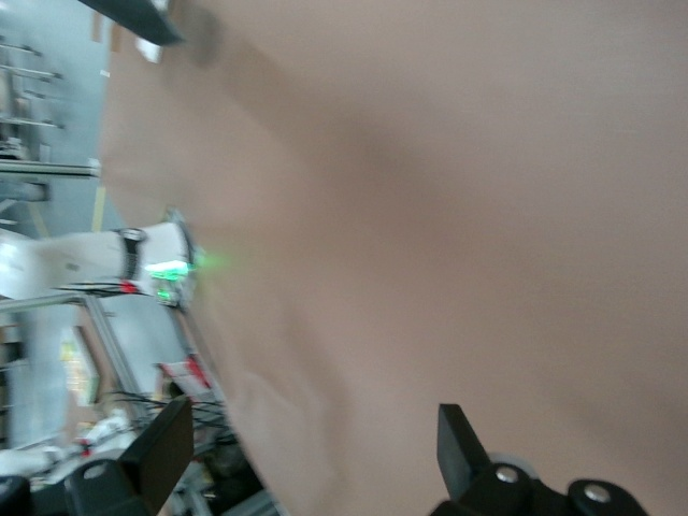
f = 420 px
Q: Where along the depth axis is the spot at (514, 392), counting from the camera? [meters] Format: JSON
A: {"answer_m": 0.504}
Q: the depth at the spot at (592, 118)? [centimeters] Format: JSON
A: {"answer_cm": 41.8}
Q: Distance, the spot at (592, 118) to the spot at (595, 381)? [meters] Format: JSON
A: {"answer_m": 0.274}
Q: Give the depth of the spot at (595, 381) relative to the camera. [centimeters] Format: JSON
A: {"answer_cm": 44.0}
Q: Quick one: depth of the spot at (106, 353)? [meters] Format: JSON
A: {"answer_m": 1.657}
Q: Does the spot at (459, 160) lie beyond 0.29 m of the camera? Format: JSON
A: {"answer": true}
